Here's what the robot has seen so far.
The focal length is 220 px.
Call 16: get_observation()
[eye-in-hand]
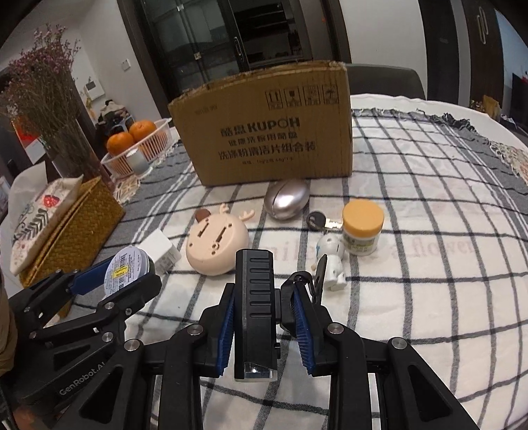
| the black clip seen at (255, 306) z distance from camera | 9.6 cm |
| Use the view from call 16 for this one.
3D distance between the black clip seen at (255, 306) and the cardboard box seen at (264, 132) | 21.4 cm |
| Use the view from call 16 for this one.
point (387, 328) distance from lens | 13.6 cm |
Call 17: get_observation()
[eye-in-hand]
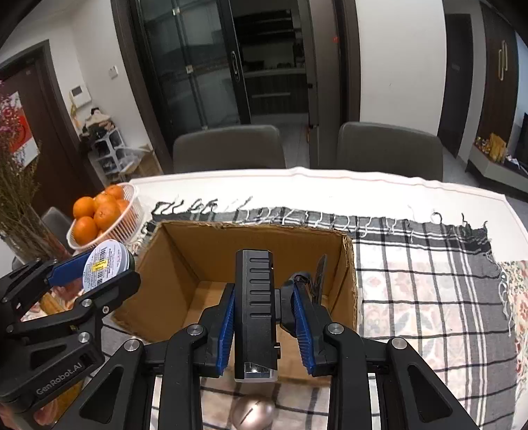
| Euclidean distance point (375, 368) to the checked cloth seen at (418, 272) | 34.5 cm |
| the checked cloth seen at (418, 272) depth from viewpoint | 30.4 cm |
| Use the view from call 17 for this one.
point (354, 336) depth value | 6.5 cm |
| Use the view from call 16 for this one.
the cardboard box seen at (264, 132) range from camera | 25.2 cm |
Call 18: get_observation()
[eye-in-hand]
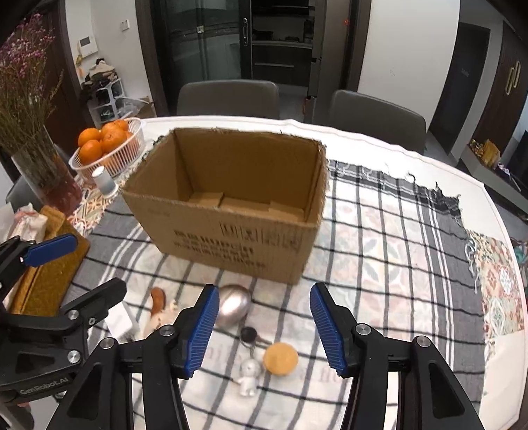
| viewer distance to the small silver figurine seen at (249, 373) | 20.2 cm |
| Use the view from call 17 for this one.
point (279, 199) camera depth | 49.7 cm |
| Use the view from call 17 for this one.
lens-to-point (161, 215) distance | 51.9 cm |
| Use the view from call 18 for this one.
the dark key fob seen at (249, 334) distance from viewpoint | 24.7 cm |
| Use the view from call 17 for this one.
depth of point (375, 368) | 5.6 cm |
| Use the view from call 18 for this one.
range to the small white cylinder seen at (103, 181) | 39.5 cm |
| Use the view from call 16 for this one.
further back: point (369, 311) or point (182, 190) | Point (182, 190) |
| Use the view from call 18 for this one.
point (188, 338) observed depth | 6.4 cm |
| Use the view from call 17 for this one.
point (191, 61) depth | 115.2 cm |
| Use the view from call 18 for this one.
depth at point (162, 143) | 28.2 cm |
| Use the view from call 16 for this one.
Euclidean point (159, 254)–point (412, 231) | 28.7 cm |
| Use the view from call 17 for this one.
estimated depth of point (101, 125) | 128.9 cm |
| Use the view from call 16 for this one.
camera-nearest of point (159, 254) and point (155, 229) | Point (159, 254) |
